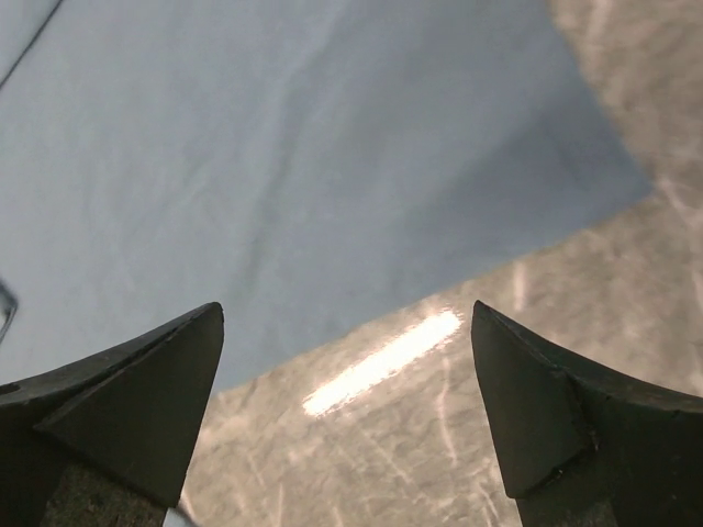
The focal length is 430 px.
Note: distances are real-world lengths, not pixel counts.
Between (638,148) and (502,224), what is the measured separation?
66 mm

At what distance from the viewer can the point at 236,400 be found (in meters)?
0.290

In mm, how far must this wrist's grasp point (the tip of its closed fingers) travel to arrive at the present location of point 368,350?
108

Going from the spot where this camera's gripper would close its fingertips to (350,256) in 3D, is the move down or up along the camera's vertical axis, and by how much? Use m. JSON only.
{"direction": "up", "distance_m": 0.021}

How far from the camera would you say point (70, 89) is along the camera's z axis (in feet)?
0.874

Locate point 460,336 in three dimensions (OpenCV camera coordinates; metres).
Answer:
(0.054, 0.041, 0.233)

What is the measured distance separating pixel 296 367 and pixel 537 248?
157 mm

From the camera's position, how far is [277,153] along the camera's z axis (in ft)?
0.777

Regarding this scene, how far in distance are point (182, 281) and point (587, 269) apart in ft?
0.771

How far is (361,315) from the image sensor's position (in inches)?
9.73

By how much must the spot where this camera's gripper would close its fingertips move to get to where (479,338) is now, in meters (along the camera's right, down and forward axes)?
(0.044, 0.006, -0.010)

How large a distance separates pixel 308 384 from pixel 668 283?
0.201 meters

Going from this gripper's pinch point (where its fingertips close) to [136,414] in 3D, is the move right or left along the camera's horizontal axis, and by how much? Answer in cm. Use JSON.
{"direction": "left", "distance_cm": 4.4}

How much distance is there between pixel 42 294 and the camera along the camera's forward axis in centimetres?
32.0

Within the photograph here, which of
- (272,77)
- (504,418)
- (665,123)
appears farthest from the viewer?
(272,77)

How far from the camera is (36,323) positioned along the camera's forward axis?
32.9 cm

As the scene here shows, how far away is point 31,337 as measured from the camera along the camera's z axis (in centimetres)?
33.5

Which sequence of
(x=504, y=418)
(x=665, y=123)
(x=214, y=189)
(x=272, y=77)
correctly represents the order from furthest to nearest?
(x=214, y=189) > (x=272, y=77) > (x=665, y=123) > (x=504, y=418)

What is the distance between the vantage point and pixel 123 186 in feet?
0.894

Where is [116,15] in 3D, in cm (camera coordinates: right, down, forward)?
(-13.9, -14.1, 24.5)

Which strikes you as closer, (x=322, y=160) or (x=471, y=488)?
(x=322, y=160)

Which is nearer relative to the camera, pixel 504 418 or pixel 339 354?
pixel 504 418

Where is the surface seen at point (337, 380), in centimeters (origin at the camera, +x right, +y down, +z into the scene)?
(-1.4, 7.3, 26.3)

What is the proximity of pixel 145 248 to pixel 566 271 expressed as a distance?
251mm

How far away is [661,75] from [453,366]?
16.7 centimetres

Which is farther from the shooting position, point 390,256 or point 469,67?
point 390,256

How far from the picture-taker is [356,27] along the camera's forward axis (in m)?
0.209
